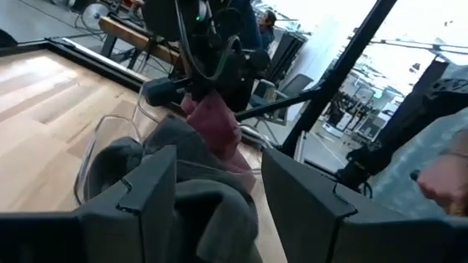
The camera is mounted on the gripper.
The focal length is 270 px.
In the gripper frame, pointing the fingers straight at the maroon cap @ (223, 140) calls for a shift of 0.019 meters right and 0.111 meters down.
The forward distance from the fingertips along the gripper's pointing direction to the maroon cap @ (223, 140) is 0.252 meters.
